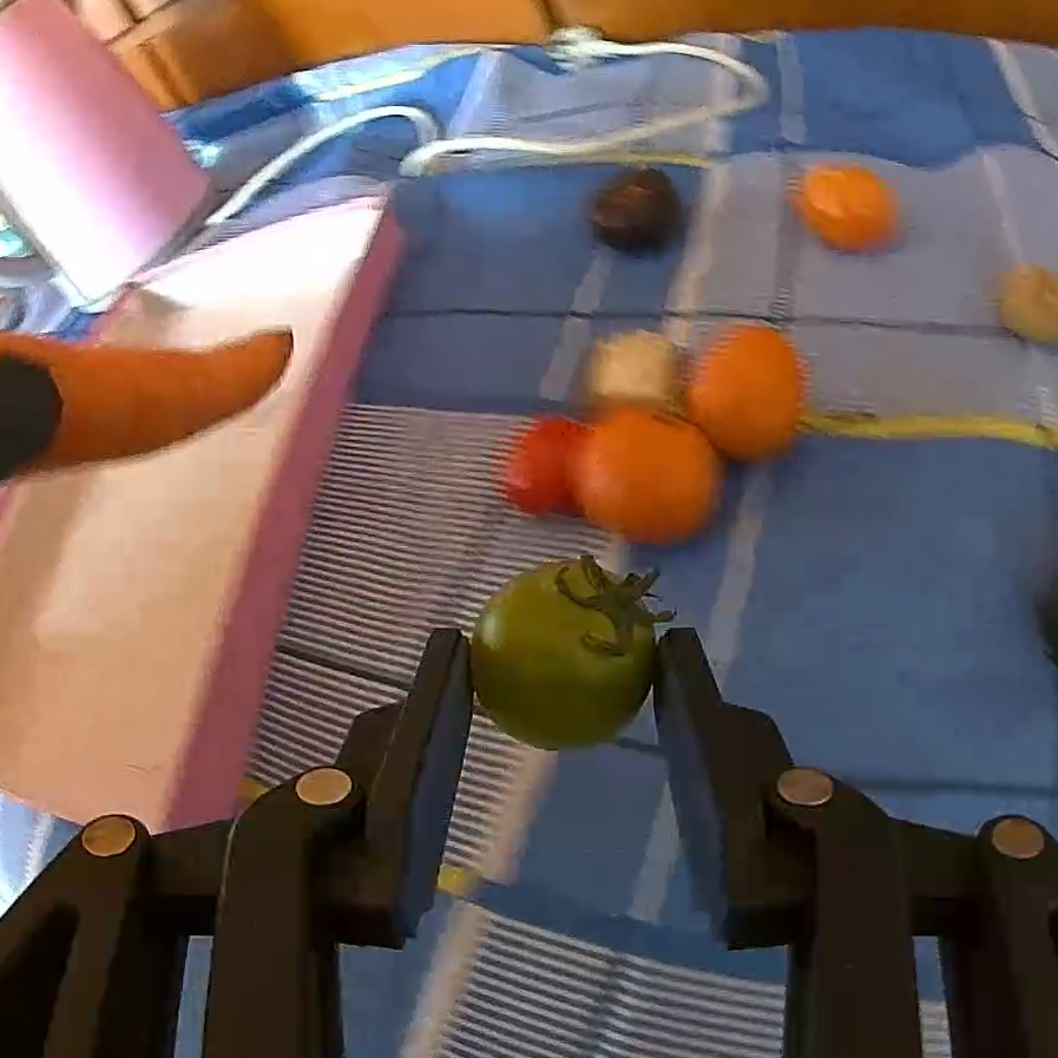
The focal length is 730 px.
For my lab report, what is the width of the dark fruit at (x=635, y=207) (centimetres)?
3.9
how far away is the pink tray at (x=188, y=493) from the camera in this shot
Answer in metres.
0.276
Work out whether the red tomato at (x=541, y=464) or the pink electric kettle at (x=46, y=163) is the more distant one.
pink electric kettle
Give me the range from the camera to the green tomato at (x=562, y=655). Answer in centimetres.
10.8
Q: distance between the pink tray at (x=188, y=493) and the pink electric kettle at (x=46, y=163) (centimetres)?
28.7
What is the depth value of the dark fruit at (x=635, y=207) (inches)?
11.2
